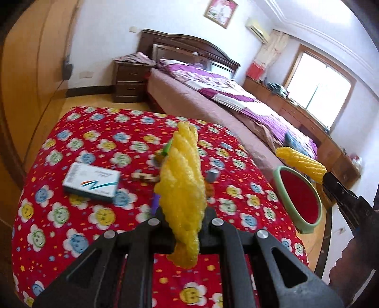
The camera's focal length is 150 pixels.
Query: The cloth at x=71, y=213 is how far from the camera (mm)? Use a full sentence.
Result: The estimated depth of the cloth at x=71, y=213 from the camera is 149 millimetres.
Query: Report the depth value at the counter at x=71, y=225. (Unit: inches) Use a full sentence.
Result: The camera sees the counter at x=71, y=225 at a depth of 5.4 inches.
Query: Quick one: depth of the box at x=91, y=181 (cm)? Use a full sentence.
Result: The distance from the camera to the box at x=91, y=181 is 18.1 centimetres.
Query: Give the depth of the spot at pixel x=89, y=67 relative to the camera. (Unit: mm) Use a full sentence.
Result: The spot at pixel x=89, y=67 appears at a camera distance of 1250 millimetres.
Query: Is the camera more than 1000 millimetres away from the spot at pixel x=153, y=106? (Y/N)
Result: Y.
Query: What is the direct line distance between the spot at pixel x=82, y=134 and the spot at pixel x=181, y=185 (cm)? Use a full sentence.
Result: The distance of the spot at pixel x=82, y=134 from the spot at pixel x=181, y=185 is about 31.5 centimetres.
